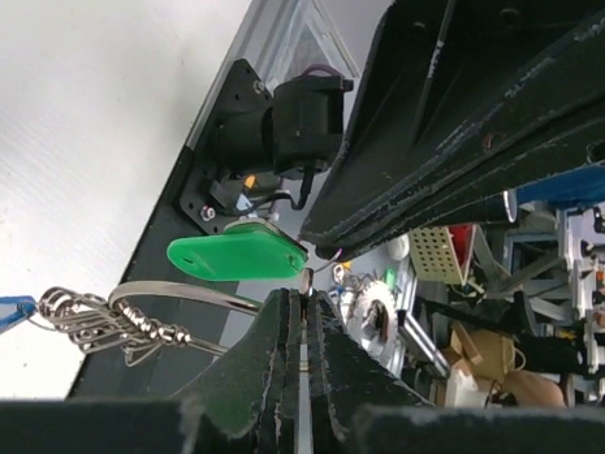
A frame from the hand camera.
How far from the camera would you say point (211, 186) is, in cm? No need to be exact. Don't use digits. Answer: fifty-four centimetres
How far from the camera would you say point (500, 12) is, in cm? No need to be exact. Don't use digits. Answer: fifteen centimetres
Check which of point (510, 258) and point (333, 360) is farther from the camera. Answer: point (510, 258)
How far is point (16, 267) from me, looking through this camera, in cm? No need to be exact. Don't use digits. Answer: thirty-eight centimetres
Which is farther away in this picture, point (64, 341) or point (497, 306)? Answer: point (497, 306)
Now find how far point (211, 186) is from point (16, 267). (Unit: cm) No need to be exact. Don't use digits. Answer: twenty centimetres
